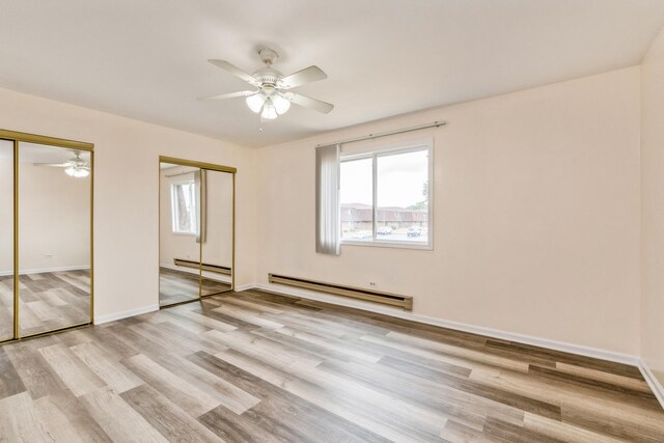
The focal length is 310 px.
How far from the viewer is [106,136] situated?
12.4ft

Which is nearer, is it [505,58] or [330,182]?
[505,58]

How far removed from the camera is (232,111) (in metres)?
3.67

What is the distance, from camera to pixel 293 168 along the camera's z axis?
16.7 feet

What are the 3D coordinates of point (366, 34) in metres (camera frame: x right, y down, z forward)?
(0.25, -1.32, 2.16)

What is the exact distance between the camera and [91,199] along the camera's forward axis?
3.68m

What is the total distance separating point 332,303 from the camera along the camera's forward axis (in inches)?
181

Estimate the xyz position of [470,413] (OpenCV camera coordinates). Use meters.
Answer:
(0.91, 1.26, 2.02)

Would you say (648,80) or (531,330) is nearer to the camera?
(648,80)

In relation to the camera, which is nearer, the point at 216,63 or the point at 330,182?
the point at 216,63

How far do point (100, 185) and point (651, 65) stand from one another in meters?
5.49

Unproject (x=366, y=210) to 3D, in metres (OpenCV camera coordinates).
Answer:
(0.49, -0.16, 4.36)

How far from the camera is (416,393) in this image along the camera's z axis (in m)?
2.25

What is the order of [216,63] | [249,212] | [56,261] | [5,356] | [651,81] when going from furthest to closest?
[249,212]
[56,261]
[5,356]
[651,81]
[216,63]

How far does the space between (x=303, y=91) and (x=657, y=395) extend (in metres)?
3.78

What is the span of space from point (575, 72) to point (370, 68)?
1.82 metres

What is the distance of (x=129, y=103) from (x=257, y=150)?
237 centimetres

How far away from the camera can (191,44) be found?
2.27 m

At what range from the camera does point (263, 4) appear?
1861 millimetres

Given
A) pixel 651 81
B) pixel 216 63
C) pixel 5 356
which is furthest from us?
pixel 5 356

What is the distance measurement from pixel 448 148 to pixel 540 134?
0.88m

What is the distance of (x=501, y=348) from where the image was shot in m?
3.01

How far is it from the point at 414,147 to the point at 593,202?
1876mm
